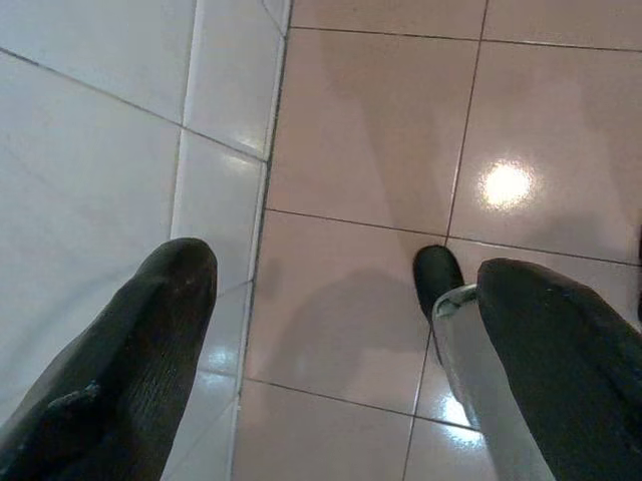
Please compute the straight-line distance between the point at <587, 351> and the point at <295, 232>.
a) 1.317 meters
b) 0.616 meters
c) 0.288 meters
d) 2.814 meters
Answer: b) 0.616 meters
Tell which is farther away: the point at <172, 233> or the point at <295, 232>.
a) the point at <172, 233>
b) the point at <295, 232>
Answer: b) the point at <295, 232>
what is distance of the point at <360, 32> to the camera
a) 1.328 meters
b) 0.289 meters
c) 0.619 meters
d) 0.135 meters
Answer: c) 0.619 meters
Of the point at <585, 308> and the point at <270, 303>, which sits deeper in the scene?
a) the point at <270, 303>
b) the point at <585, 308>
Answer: a) the point at <270, 303>
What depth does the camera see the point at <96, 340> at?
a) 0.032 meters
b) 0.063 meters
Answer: b) 0.063 meters
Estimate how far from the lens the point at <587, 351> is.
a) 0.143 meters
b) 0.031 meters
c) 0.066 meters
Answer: c) 0.066 meters
